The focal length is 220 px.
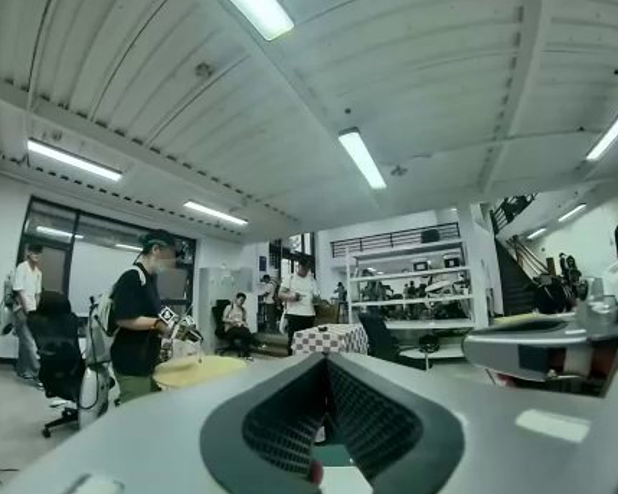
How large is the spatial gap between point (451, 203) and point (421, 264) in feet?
4.371

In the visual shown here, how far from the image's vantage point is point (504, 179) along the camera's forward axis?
288.9 centimetres

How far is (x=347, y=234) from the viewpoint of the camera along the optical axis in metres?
6.879

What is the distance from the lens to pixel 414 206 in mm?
3820

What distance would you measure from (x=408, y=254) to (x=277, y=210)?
2693 millimetres

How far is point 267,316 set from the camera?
5936 millimetres

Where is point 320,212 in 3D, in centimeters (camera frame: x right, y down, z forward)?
(24.2, -74.7, 462.7)

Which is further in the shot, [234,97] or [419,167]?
[419,167]

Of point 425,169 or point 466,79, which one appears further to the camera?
point 425,169

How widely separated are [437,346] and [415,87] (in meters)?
3.426

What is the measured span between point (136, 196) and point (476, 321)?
6.181 metres

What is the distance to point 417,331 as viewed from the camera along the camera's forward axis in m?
3.382

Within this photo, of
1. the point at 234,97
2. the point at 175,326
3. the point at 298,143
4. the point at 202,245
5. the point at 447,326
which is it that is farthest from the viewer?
the point at 202,245

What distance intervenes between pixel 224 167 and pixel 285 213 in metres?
1.952

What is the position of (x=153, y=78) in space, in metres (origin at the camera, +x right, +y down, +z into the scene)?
(-1.365, -1.440, 1.382)

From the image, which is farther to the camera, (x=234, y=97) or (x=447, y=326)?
(x=447, y=326)

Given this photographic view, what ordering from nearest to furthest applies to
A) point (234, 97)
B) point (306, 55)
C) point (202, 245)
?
1. point (306, 55)
2. point (234, 97)
3. point (202, 245)

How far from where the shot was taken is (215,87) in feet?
5.259

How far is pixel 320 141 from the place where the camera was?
2411 mm

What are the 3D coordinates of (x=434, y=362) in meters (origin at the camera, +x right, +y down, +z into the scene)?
(1.898, 1.786, 2.781)

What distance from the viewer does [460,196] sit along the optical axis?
3.356 m

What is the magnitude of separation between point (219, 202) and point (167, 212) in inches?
53.62

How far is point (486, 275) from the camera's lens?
440.3 centimetres
